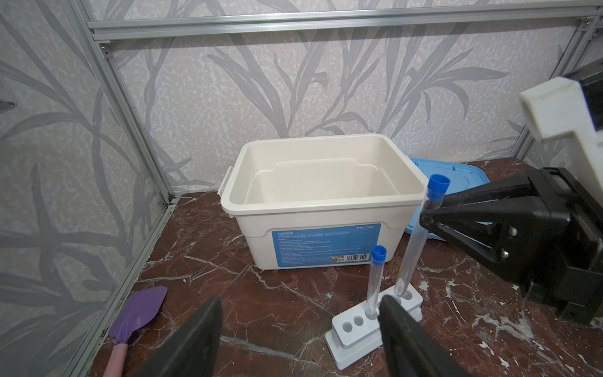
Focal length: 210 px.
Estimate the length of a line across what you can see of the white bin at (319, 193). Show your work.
Physical size ≈ 26.4 cm
Opposite edges: (320, 137), (327, 266)
Size in pixels = √((327 − 320)² + (266 − 137)²) = 129 px
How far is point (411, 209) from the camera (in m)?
0.331
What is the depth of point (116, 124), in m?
0.516
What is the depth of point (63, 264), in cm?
36.8
